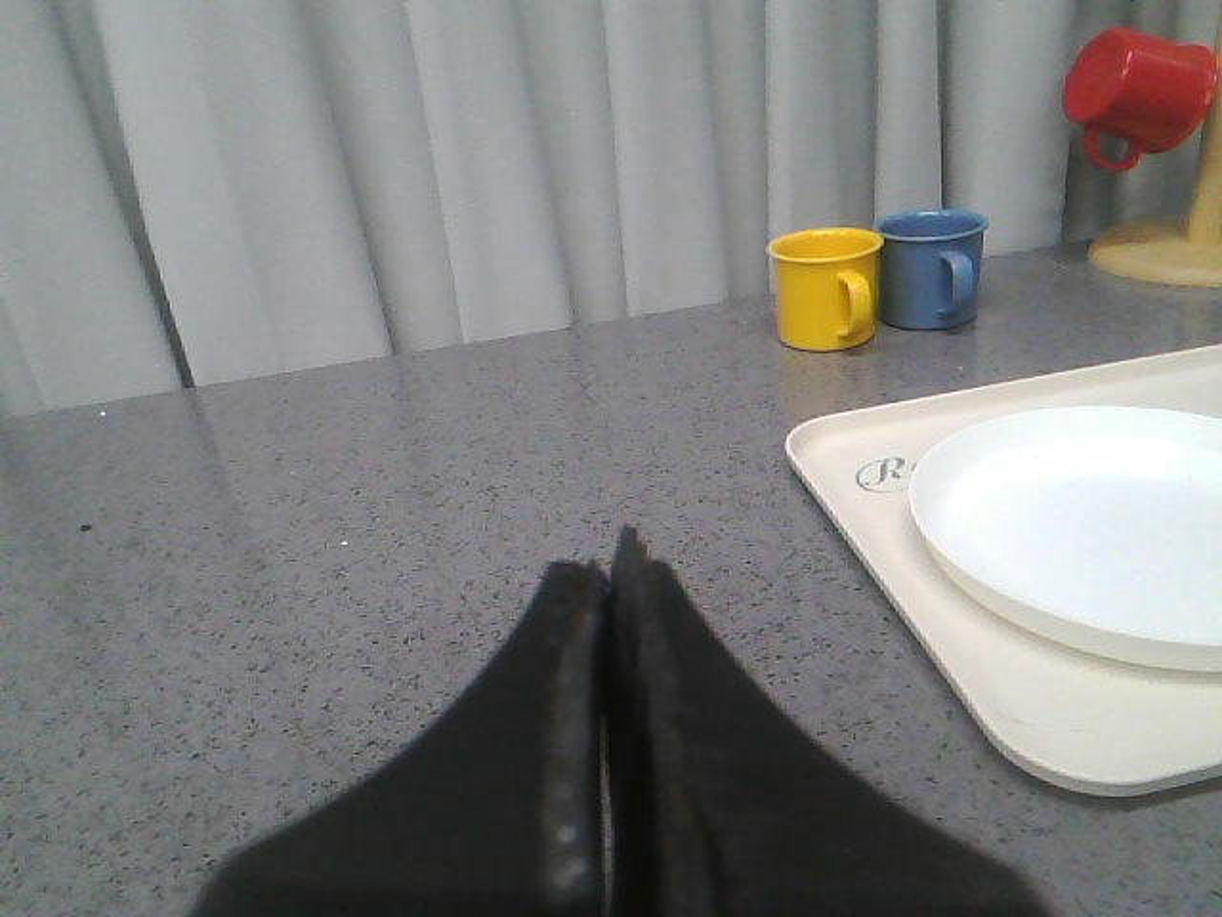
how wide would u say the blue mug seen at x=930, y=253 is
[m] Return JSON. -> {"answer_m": 0.063}
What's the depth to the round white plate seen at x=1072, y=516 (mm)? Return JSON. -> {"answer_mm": 421}
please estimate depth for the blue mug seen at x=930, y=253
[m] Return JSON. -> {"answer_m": 0.629}
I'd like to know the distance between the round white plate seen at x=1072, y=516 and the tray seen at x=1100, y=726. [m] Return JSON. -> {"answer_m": 0.129}
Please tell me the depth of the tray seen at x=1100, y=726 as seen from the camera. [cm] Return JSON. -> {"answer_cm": 31.5}
